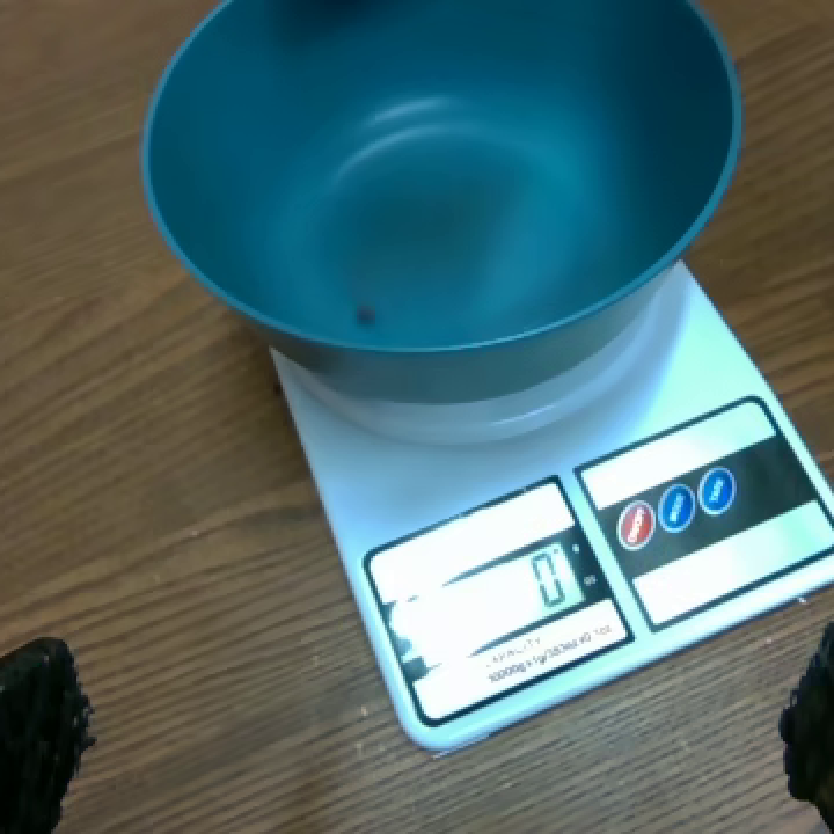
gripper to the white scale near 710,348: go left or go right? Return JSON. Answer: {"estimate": "right"}
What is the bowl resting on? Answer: The bowl is resting on the white digital scale.
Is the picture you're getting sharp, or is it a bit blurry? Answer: It is a bit blurry, with the small lettering looking soft.
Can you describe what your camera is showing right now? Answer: A teal bowl sits on a white digital kitchen scale on a brown wood-grain surface. The scale has a display reading 0 and a panel with one red and two blue buttons. Dark gripper tips show at the lower left and right edges of the view.
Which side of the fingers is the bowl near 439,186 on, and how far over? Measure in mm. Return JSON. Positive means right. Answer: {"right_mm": -5}
